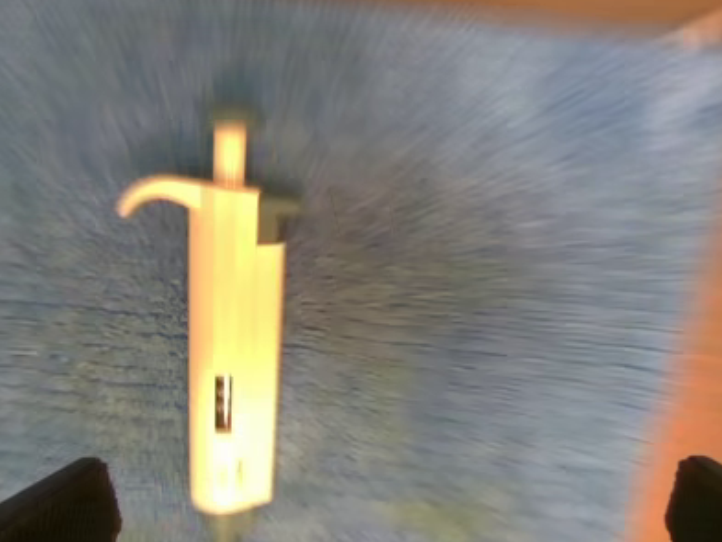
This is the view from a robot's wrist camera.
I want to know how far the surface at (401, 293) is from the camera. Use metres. 0.227 m.
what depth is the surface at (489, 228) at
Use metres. 0.220 m.
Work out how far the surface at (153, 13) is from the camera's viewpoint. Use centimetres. 21.2 cm.
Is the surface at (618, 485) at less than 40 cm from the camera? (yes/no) Yes.
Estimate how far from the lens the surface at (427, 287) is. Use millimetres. 226 mm.
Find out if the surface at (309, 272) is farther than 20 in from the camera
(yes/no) No.
